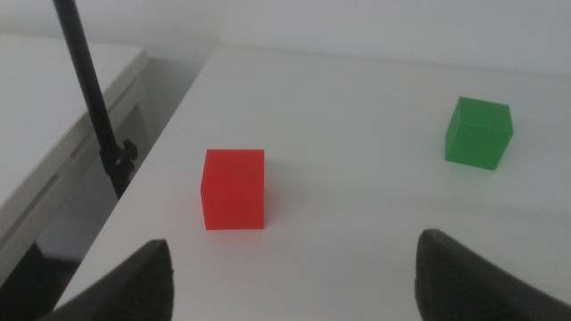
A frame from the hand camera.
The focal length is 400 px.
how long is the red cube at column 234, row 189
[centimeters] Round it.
Approximately 7 centimetres.
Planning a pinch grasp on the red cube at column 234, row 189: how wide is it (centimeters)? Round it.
Approximately 5 centimetres.
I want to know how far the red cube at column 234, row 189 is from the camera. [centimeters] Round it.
Approximately 32 centimetres.
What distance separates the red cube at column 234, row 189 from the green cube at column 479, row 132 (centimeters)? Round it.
Approximately 25 centimetres.
